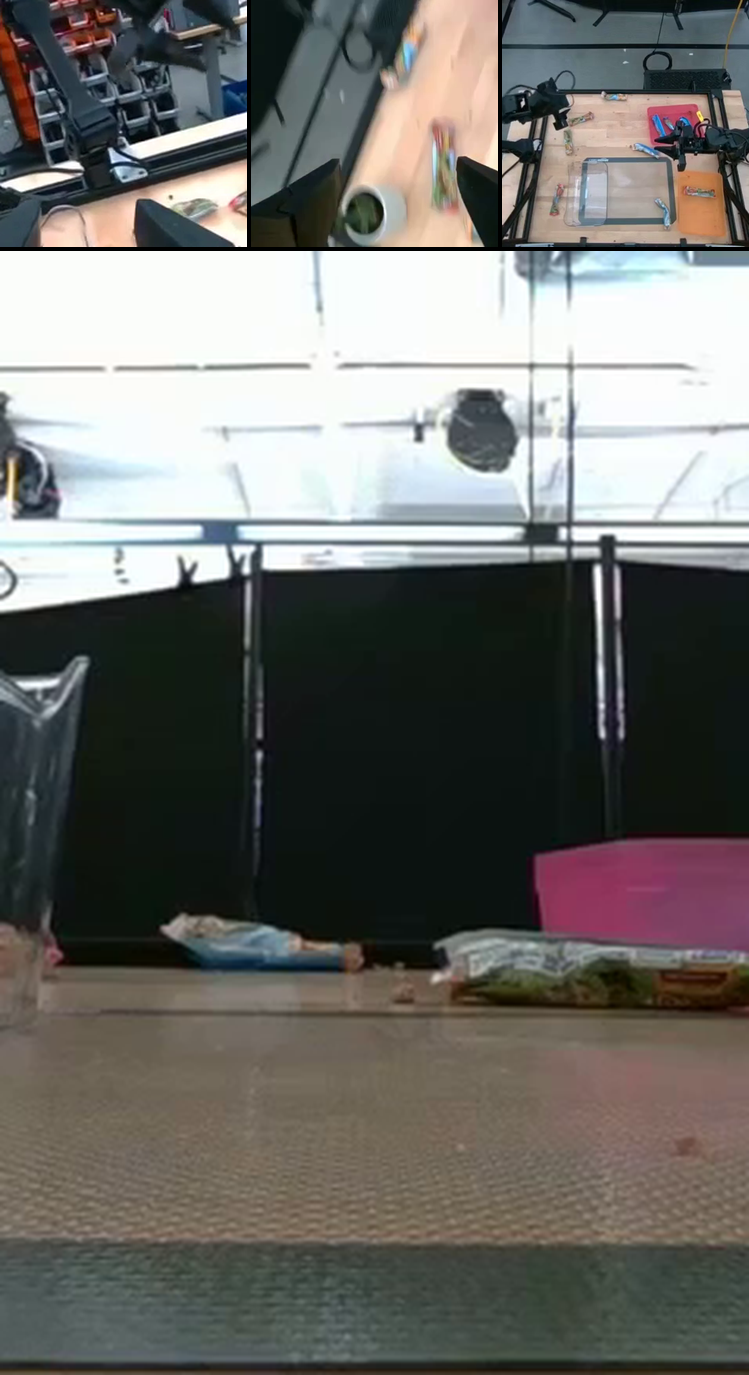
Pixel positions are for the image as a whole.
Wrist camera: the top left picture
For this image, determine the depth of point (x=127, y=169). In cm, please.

72.2 centimetres.

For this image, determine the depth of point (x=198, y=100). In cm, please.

334.4 centimetres.

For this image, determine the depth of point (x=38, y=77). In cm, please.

224.6 centimetres.

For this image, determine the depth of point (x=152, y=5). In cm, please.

44.1 centimetres.

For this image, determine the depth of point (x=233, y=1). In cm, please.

230.7 centimetres.

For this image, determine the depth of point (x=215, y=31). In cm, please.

227.9 centimetres.

